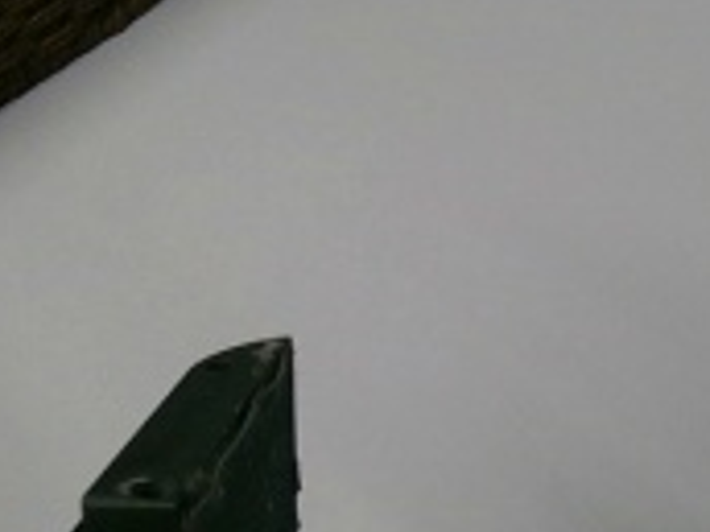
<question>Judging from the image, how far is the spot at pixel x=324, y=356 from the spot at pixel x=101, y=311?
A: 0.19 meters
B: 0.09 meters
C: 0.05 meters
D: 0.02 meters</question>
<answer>B: 0.09 meters</answer>
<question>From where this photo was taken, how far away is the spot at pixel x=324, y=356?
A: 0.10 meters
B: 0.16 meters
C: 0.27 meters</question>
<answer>C: 0.27 meters</answer>
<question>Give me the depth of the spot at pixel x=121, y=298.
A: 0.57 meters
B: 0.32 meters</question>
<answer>B: 0.32 meters</answer>
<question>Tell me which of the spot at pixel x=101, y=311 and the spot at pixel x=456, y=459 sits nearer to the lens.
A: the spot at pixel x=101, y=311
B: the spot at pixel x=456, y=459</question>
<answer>B: the spot at pixel x=456, y=459</answer>
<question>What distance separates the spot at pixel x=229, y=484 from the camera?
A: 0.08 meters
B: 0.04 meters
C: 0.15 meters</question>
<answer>A: 0.08 meters</answer>
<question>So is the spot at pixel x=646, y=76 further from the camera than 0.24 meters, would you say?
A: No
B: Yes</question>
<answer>B: Yes</answer>
